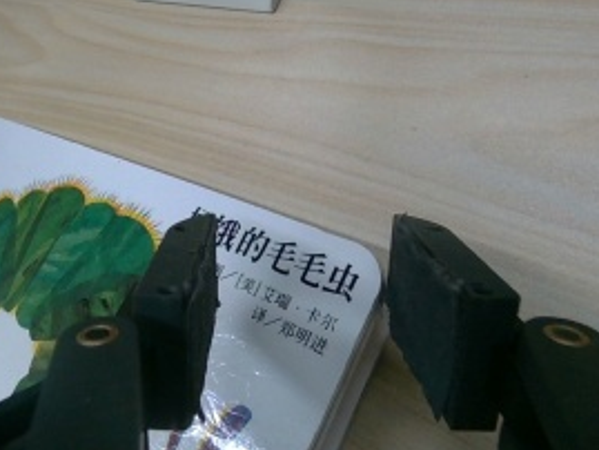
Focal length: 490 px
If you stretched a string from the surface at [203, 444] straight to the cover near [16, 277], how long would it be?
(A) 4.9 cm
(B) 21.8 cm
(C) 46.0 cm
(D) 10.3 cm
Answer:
D
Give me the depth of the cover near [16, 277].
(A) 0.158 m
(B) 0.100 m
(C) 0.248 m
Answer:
A
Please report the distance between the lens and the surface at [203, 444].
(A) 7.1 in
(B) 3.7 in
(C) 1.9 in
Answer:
B
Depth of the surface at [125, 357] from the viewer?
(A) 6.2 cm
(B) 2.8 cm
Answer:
A
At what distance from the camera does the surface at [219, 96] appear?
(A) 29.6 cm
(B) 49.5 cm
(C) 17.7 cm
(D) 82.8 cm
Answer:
C
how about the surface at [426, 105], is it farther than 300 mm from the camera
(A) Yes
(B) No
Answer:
B
